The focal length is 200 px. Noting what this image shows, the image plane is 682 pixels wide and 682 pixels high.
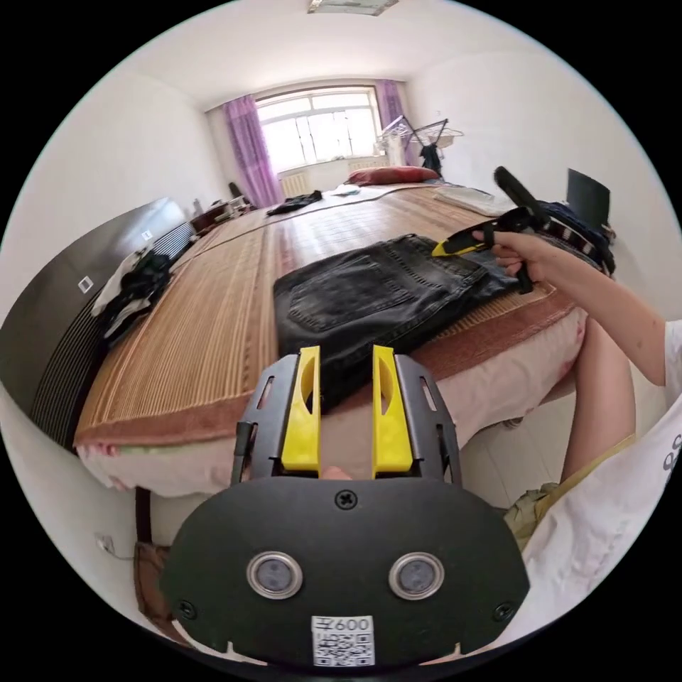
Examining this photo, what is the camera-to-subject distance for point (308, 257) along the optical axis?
0.863m

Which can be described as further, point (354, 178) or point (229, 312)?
point (354, 178)

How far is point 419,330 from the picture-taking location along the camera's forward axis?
0.442 meters

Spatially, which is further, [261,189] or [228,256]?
[261,189]

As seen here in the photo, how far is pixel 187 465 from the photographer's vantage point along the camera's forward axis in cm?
38.1

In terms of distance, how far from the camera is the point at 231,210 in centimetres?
274.2

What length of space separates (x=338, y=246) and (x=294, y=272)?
297mm

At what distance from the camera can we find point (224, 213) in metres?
2.713

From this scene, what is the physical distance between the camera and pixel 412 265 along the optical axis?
585mm

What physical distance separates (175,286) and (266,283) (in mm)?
991

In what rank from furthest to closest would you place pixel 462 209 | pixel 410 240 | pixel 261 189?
pixel 261 189, pixel 462 209, pixel 410 240

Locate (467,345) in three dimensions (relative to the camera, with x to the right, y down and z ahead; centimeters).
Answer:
(30.3, -0.7, 44.4)

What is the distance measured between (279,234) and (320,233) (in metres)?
0.366

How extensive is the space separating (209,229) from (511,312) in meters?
3.982

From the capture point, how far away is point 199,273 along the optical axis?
3.655 ft

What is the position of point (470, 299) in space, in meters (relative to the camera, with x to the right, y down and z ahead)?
(0.338, -0.131, 0.469)

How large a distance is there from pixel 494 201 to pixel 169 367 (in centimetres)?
234.7

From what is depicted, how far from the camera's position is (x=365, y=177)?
203.2 cm

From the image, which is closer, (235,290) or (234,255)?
(235,290)

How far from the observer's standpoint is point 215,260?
3.937 feet

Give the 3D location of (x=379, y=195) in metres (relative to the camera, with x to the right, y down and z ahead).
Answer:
(0.325, -1.461, 1.574)

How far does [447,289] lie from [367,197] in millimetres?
1718

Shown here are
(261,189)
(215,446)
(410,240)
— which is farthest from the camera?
(261,189)
